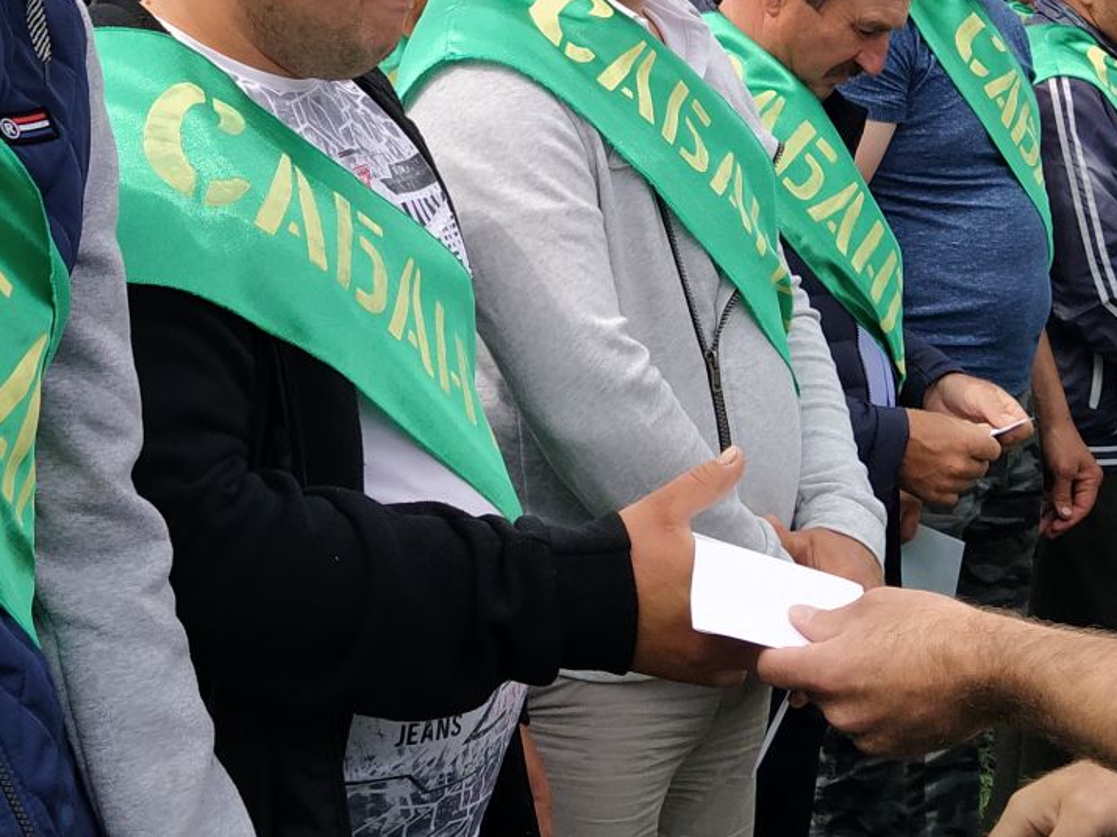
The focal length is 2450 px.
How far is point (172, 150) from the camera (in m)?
1.818
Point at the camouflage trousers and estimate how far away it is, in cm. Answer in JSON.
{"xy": [911, 804], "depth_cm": 298.5}
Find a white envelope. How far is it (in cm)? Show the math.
Pixel: (758, 592)
Opposite edges: (689, 589), (856, 598)
Size in pixels = √((856 − 689)² + (598 − 589)²) = 167 px
True size ≈ 11.9 cm
Depth = focal length × true size ÷ size in pixels = 2450 × 11.9 ÷ 167 = 174.6 cm
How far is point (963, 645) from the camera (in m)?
1.584
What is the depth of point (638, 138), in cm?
228.0
